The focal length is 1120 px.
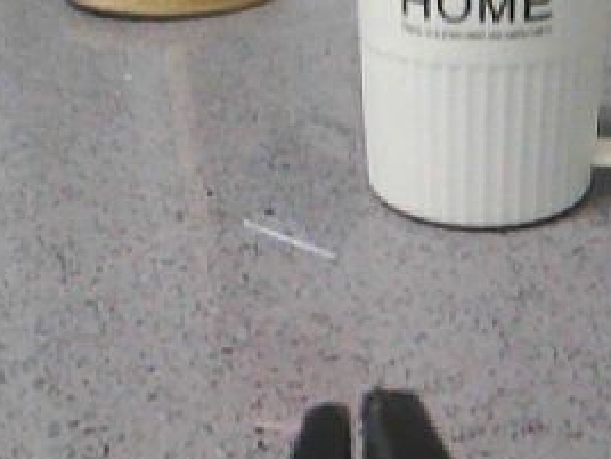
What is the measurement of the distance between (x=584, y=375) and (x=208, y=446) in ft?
0.31

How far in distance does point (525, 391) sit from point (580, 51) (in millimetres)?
114

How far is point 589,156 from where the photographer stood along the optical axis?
363 mm

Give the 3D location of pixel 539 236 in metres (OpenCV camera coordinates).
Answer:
(0.073, 0.002, 0.350)

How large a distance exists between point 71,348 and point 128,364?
0.02 metres

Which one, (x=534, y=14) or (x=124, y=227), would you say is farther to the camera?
(x=124, y=227)

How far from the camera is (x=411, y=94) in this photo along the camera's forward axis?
1.120ft

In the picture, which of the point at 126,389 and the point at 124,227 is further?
the point at 124,227

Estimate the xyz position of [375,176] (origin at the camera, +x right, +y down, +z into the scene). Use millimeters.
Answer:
(23, -18, 374)

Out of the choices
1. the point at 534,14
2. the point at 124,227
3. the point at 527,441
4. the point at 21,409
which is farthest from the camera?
the point at 124,227

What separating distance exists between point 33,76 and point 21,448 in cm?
27.0

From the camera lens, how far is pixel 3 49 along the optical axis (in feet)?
1.77

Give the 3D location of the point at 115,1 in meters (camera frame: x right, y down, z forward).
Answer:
(-0.098, -0.117, 0.577)

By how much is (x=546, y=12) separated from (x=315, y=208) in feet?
0.33

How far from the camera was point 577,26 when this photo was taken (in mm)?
330

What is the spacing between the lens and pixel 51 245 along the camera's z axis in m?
0.36

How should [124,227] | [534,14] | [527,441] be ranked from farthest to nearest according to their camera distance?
[124,227]
[534,14]
[527,441]

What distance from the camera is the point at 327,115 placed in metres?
0.45

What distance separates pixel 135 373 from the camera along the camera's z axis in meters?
0.29

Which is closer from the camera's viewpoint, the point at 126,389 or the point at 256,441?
the point at 256,441

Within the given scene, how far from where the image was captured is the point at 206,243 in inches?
13.93

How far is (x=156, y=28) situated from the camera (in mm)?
559
